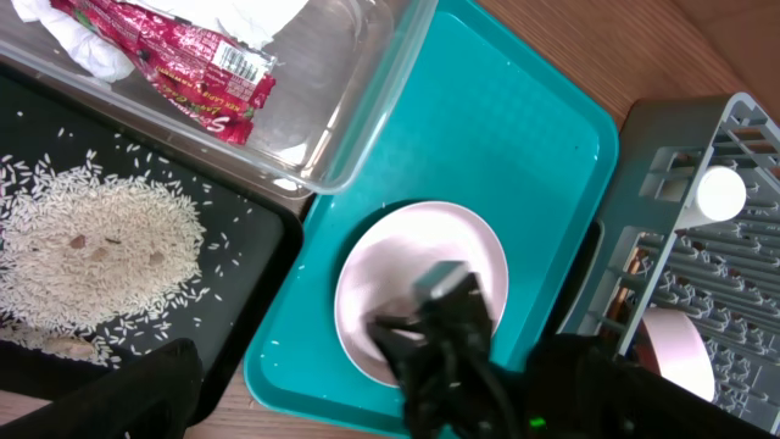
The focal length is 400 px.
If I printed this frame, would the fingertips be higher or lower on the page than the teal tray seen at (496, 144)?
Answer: Lower.
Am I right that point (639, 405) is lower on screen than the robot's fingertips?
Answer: Yes.
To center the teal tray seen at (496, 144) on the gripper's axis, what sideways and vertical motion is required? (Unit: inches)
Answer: right 4.3; down 1.5
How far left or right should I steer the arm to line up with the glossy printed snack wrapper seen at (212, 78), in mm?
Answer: left 124
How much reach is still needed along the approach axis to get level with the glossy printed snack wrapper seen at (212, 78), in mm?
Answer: 216
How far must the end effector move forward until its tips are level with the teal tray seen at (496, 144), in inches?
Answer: 13.2
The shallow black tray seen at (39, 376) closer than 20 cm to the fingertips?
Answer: No.
